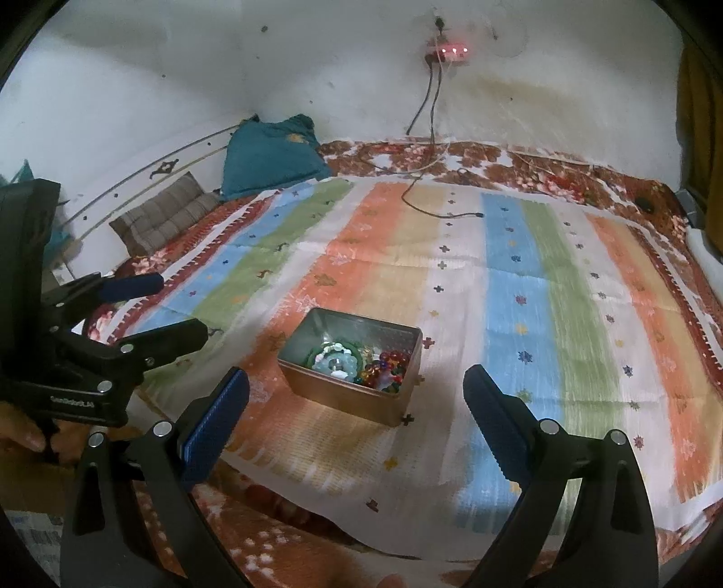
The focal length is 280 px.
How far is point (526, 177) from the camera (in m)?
0.754
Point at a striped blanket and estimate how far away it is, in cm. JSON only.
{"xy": [561, 296], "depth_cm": 38.1}
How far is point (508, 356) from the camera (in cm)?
32.0
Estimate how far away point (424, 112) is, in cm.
91.8
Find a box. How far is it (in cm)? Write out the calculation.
Position in the image: (322, 325)
Edge pixels: (334, 408), (363, 317)
Span in the image = √((363 − 334)² + (408 − 317)²) = 96 px
Real span ≈ 11.1 cm
Distance = focal length × real span ÷ span in the image = 280 × 11.1 ÷ 96 = 32.4 cm
